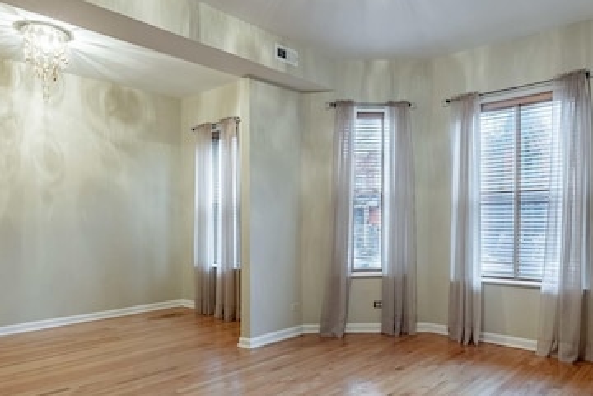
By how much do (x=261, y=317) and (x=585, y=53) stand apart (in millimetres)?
3973

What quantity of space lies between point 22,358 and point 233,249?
2.68 meters

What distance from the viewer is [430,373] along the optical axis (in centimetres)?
369

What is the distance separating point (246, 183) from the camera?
15.0 ft

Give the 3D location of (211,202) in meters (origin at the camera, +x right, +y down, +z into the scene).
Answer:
(-1.22, 0.08, 6.07)

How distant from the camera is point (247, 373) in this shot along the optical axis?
3.59 meters

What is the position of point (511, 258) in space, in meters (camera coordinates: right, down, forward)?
(2.23, 0.65, 4.72)

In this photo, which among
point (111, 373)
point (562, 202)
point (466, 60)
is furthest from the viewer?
point (466, 60)

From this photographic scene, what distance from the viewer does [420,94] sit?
527cm

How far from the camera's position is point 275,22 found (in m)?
4.11

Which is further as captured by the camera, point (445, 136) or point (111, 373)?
point (445, 136)

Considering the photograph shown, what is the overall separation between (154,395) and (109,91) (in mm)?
4225

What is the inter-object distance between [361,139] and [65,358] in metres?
3.90

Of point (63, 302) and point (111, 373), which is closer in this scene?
point (111, 373)

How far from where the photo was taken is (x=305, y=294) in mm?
5052

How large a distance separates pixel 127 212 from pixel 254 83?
2.72 metres

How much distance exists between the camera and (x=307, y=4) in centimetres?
377

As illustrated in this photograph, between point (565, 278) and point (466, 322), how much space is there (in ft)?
3.39

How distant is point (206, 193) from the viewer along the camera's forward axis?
6109mm

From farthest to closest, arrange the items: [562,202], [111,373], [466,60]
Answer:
[466,60] → [562,202] → [111,373]

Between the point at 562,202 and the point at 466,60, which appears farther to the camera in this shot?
the point at 466,60

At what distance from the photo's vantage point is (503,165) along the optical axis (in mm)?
4803

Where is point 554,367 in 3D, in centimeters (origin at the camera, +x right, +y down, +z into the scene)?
(228, 152, 396)
